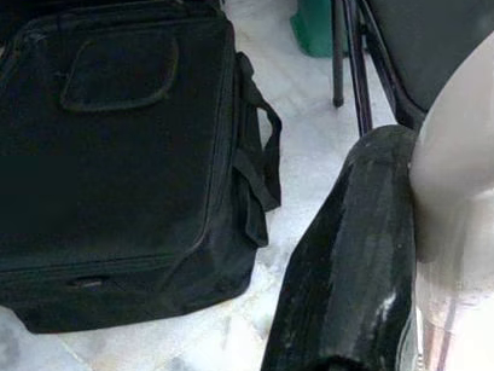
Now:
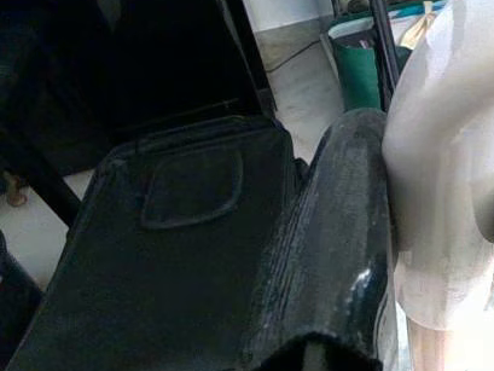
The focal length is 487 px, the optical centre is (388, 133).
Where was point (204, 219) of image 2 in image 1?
[132, 105]
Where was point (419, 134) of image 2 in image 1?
moved
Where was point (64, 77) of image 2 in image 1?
out of view
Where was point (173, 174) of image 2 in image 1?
[100, 55]
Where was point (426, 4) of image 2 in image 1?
out of view
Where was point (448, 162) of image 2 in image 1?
moved
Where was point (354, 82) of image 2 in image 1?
out of view
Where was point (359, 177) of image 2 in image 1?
on the gripper
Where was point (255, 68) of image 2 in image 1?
out of view
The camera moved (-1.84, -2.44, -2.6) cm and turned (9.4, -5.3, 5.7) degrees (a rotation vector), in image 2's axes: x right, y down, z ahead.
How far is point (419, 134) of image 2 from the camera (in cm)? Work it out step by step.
In image 1: it moved, so can't triangulate
Estimated depth ~ 6.7 cm
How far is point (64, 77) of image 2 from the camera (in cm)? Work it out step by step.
In image 1: out of view, so can't triangulate
Estimated depth ~ 102.5 cm
